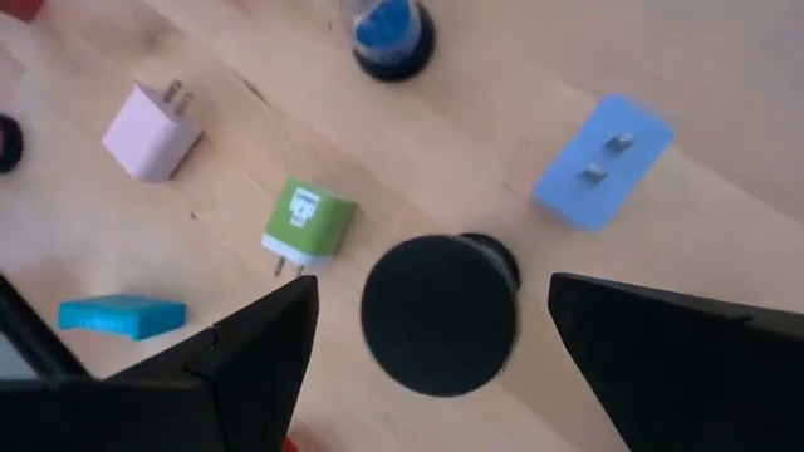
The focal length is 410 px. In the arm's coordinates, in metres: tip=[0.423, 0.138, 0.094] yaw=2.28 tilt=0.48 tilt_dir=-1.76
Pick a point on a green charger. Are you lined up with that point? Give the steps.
Green charger: at (308, 225)
Where the gripper would land: (442, 291)
Error right in the picture ~ -0.083 m
Error up in the picture ~ 0.018 m
Picture right, in the arm's axes = (cos(yaw), sin(yaw)) = (cos(2.28), sin(2.28)) = (-0.651, 0.759)
Picture up, in the arm's axes = (-sin(yaw), cos(yaw)) = (-0.759, -0.651)
Move = error right * picture right + error up * picture up = -0.083 * (-0.651, 0.759) + 0.018 * (-0.759, -0.651) = (0.040, -0.075) m
New position = tip + move = (0.423, 0.138) + (0.040, -0.075) = (0.463, 0.063) m
Length of the move = sqrt(0.040**2 + (-0.075)**2) = 0.085 m
Lined up (within 0.02 m)? 0.085 >= 0.02, so no
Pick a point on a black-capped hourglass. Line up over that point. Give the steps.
Black-capped hourglass: at (439, 313)
Where the gripper would land: (442, 291)
Error right in the picture ~ -0.001 m
Error up in the picture ~ -0.006 m
Picture right, in the arm's axes = (cos(yaw), sin(yaw)) = (cos(2.28), sin(2.28)) = (-0.651, 0.759)
Picture up, in the arm's axes = (-sin(yaw), cos(yaw)) = (-0.759, -0.651)
Move = error right * picture right + error up * picture up = -0.001 * (-0.651, 0.759) + (-0.006) * (-0.759, -0.651) = (0.005, 0.003) m
New position = tip + move = (0.423, 0.138) + (0.005, 0.003) = (0.428, 0.141) m
Length of the move = sqrt(0.005**2 + 0.003**2) = 0.006 m
Lined up to begin with (within 0.02 m)? 0.006 < 0.02, so yes
